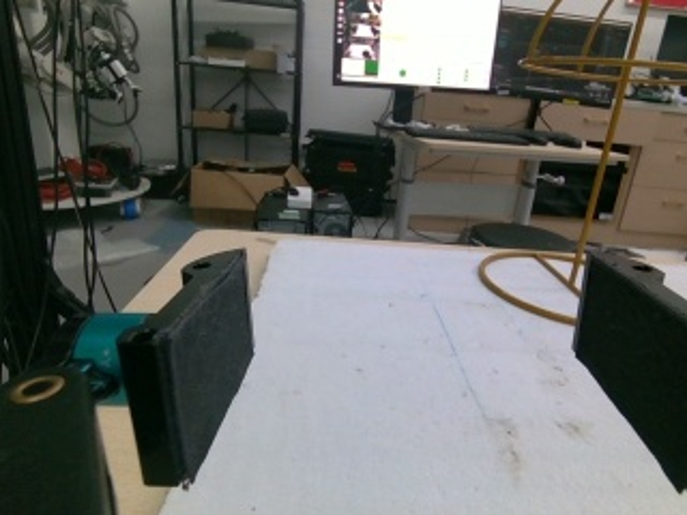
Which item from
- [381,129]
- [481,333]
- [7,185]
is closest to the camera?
[481,333]

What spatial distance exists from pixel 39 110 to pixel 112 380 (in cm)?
285.7

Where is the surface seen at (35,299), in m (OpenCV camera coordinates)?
(-0.636, 0.087, 0.994)

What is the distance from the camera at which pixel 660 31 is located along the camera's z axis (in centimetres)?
278.9

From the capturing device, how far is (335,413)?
0.752 ft

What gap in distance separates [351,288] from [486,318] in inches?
4.20

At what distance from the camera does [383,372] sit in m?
0.263

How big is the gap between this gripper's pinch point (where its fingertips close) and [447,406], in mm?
147

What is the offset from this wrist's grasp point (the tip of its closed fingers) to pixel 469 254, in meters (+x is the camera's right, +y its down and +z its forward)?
(0.112, -0.011, 0.357)

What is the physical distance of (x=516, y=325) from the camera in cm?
32.6

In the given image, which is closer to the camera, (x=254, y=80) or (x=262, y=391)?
(x=262, y=391)

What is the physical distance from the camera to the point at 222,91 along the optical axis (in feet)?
10.596

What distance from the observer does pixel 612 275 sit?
0.090 m

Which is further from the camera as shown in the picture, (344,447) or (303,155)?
(303,155)

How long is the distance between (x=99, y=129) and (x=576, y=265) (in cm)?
330.3

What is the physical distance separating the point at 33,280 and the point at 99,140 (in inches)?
95.41

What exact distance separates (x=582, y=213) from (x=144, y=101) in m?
2.891

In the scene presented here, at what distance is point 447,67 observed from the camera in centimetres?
174.4

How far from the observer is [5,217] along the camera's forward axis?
3.176 feet

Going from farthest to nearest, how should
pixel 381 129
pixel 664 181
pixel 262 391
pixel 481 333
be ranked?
1. pixel 664 181
2. pixel 381 129
3. pixel 481 333
4. pixel 262 391

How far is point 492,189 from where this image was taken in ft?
6.904

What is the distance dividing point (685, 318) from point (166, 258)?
218.0 cm

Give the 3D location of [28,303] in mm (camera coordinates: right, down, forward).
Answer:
(-645, 95, 990)

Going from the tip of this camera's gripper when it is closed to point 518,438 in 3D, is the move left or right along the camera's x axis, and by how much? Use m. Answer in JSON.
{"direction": "right", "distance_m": 0.067}

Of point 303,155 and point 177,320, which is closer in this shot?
point 177,320

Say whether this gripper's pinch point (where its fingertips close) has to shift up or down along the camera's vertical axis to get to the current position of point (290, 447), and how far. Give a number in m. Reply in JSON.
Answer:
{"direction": "down", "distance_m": 0.076}

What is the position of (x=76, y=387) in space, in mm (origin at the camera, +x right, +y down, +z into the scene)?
(-35, 17, 63)
